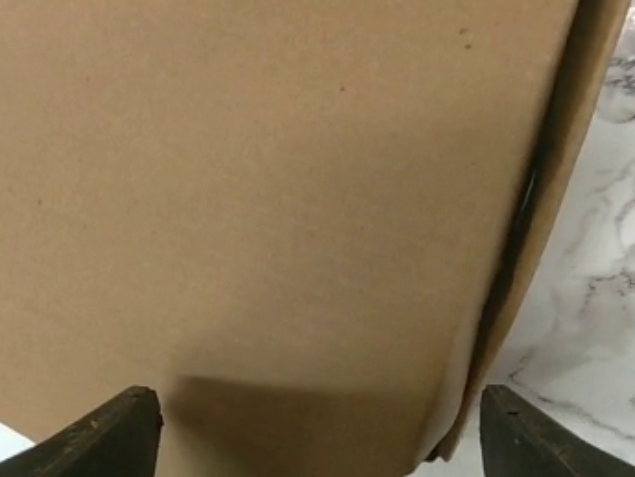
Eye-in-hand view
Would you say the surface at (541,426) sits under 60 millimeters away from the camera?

no

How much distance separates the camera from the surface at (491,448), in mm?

Roughly 130 millimeters.

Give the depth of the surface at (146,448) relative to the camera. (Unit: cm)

That's 14 centimeters.

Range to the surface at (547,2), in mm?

Somewhere near 134 millimeters.

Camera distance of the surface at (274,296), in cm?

About 15 centimeters.

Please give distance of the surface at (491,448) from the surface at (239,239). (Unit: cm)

Around 7 centimeters.

